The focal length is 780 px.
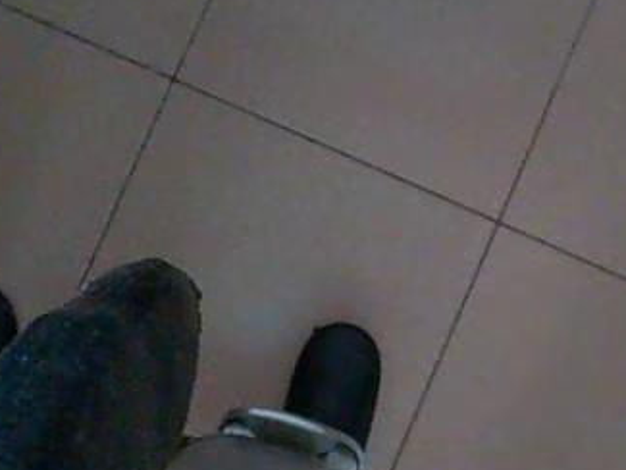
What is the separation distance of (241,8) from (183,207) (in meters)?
0.175

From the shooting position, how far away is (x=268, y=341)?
65.2 centimetres

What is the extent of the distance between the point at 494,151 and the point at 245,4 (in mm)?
245

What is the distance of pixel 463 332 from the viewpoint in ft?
2.118

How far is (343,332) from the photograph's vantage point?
648mm

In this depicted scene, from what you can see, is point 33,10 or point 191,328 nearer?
point 191,328

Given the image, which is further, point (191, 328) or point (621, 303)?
point (621, 303)

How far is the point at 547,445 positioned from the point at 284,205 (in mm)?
304

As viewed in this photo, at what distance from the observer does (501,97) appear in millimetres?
650

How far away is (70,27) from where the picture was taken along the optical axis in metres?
0.664

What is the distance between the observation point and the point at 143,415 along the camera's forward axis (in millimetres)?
78

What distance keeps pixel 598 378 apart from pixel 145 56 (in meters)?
0.472

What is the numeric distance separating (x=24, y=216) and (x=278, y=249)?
0.215 meters

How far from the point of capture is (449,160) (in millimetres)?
651

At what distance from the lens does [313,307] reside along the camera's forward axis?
2.137 ft

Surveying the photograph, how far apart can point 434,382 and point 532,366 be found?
8.5 centimetres

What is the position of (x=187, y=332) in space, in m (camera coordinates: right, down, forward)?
(-0.015, 0.012, 0.096)

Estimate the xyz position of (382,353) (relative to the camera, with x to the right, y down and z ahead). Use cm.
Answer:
(6.0, 10.1, 65.0)

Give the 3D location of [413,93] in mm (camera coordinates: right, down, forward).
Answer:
(86, -121, 653)

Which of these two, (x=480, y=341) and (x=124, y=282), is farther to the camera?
(x=480, y=341)

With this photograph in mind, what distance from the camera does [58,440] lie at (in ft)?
0.212
